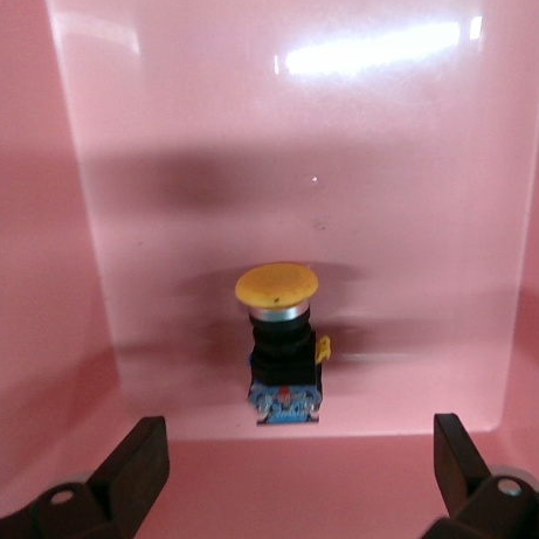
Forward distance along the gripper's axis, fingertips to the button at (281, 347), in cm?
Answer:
5.5 cm
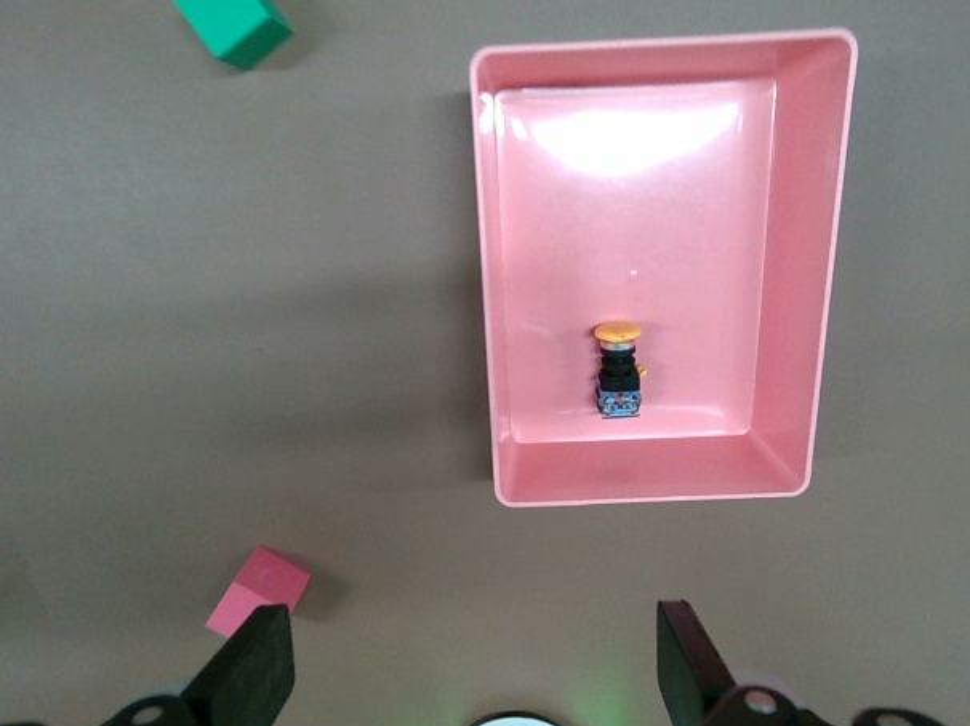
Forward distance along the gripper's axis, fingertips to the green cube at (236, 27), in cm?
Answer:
29.5 cm
